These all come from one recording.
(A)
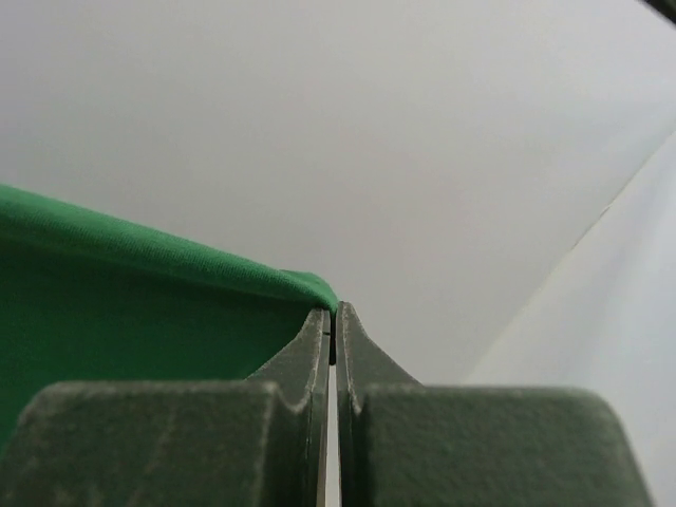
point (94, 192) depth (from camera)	52cm
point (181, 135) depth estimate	50cm
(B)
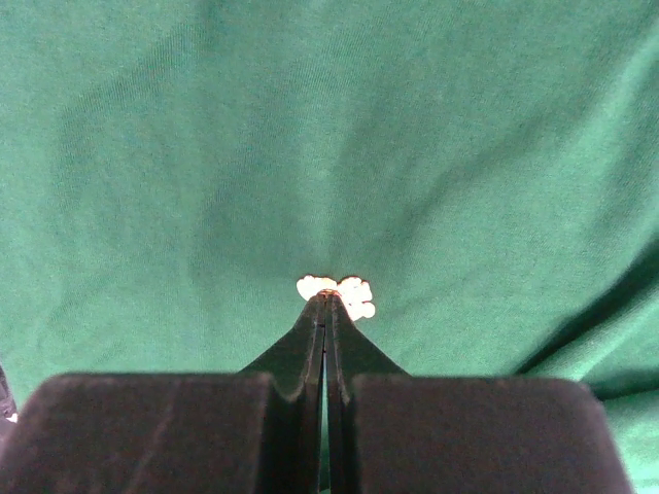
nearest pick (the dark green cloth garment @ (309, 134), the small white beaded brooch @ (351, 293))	The dark green cloth garment
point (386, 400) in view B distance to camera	3cm
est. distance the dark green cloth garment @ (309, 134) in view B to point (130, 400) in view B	11cm
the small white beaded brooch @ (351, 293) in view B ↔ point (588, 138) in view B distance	9cm
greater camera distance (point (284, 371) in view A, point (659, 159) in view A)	Point (659, 159) in view A
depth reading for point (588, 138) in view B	12cm
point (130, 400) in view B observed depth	3cm
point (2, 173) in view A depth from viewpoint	51cm
